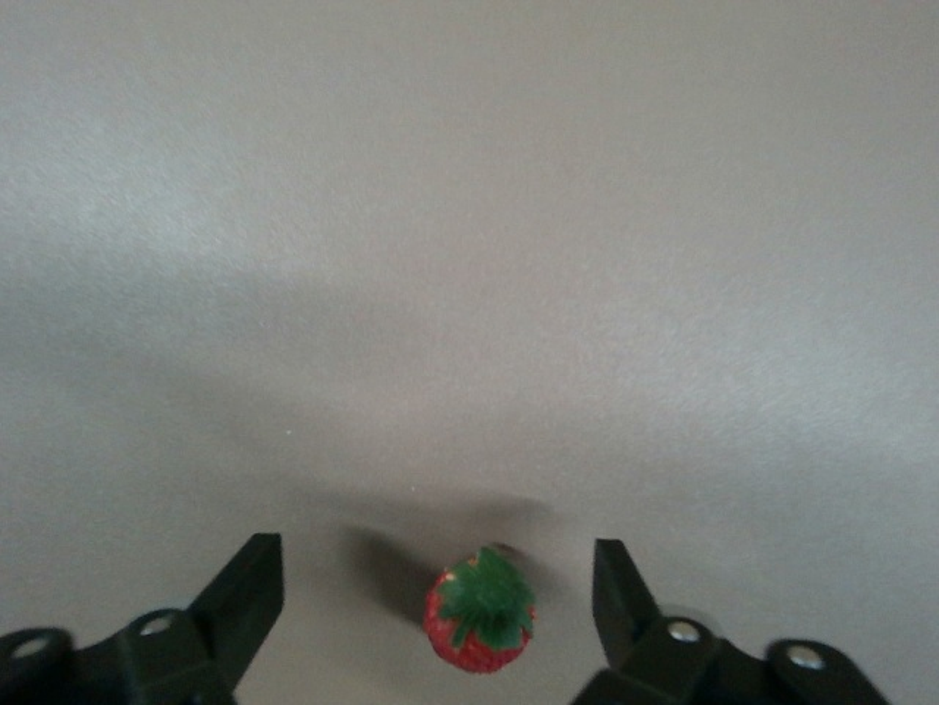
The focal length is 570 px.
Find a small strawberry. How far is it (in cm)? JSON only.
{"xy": [480, 602], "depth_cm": 15.1}
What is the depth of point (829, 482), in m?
0.178
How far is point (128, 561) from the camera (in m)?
0.173
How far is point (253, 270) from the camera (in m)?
0.173
